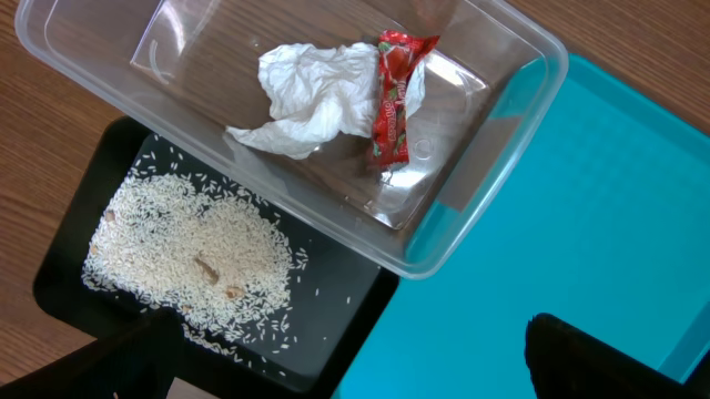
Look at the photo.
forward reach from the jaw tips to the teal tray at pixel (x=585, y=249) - 8.6 inches
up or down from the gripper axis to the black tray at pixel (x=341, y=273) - Down
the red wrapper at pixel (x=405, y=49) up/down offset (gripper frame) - Up 2.1 inches
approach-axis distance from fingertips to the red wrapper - 10.1 inches
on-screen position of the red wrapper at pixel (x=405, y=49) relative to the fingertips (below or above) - Above
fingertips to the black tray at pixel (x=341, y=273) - 9.8 inches
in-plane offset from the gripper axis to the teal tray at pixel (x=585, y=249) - Right 8.7 inches; down 4.8 inches
